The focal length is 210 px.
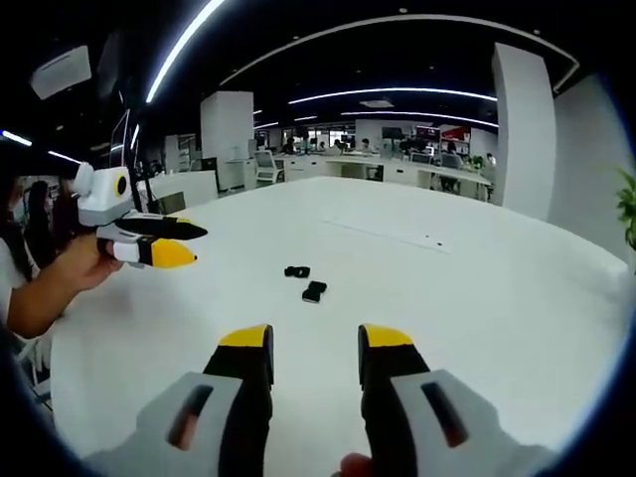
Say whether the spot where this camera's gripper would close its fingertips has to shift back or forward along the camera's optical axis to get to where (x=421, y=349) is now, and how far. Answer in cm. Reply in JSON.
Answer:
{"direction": "forward", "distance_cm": 2.4}

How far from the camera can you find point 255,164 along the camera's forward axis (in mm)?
3269

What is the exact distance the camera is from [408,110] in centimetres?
434.7

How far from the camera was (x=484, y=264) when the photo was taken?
262 mm

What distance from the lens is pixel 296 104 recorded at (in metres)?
4.825

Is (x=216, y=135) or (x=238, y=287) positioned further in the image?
(x=216, y=135)

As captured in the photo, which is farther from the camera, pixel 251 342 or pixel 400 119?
pixel 400 119

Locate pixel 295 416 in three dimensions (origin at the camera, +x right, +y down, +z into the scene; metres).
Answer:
(-0.015, 0.123, 0.105)

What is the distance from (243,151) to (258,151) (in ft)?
4.712

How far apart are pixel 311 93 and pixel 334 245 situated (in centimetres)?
534.5

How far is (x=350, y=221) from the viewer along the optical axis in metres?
0.443

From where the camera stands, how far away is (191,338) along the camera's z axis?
0.534ft

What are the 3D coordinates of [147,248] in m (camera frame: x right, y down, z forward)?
(-0.177, 0.011, 0.166)

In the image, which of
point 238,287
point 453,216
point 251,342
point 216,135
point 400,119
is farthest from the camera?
point 400,119

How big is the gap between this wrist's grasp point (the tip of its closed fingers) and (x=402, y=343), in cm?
5.3

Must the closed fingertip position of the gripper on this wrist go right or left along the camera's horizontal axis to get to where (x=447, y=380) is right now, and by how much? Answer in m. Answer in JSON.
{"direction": "right", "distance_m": 0.038}

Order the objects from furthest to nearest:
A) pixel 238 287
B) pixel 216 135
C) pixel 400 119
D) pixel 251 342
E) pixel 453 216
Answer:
pixel 400 119, pixel 216 135, pixel 453 216, pixel 238 287, pixel 251 342

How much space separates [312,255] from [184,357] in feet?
0.730

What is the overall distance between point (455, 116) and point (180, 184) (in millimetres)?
5794

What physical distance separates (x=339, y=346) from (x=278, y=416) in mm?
82

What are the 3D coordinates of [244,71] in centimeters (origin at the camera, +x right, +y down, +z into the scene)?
(-142.8, -328.2, 297.5)

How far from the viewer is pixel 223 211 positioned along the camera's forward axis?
55.4cm

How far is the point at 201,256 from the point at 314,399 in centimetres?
28.8

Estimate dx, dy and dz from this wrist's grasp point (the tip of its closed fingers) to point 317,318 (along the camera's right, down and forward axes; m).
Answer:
(-0.011, 0.025, 0.071)

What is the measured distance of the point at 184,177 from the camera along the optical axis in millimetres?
1718

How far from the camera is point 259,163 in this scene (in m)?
3.185

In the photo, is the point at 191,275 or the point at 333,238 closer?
the point at 191,275
